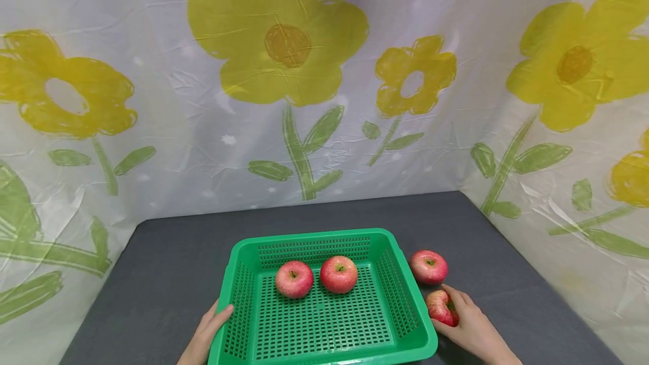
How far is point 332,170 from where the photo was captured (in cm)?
65.8

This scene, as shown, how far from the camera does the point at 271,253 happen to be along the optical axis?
547mm

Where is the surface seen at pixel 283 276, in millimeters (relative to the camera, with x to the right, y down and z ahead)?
(-94, 209, 493)

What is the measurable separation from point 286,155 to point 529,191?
57.3 centimetres

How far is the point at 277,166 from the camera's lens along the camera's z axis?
604mm

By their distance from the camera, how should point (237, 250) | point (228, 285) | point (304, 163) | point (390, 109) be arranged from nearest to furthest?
1. point (228, 285)
2. point (237, 250)
3. point (390, 109)
4. point (304, 163)

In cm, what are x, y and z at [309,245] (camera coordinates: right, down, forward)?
(-4.7, 16.0, 55.8)

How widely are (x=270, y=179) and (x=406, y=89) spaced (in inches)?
15.67

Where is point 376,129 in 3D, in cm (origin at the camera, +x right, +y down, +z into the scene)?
(11.0, -14.2, 58.0)

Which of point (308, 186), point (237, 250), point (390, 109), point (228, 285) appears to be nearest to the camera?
point (228, 285)

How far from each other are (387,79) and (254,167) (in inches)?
14.32

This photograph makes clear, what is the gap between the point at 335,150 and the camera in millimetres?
610

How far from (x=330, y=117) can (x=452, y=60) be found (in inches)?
10.89

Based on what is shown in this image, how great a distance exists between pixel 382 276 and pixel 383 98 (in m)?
0.434

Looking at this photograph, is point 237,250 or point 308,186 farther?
point 308,186

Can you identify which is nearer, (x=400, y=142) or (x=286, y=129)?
(x=286, y=129)

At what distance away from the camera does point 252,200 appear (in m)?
0.706

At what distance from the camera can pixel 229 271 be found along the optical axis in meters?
0.467

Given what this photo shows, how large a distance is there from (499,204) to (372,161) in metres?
0.374

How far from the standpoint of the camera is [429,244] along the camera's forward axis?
661mm

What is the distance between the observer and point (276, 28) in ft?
1.270

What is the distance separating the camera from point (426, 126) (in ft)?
1.996

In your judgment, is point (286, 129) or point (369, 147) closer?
point (286, 129)
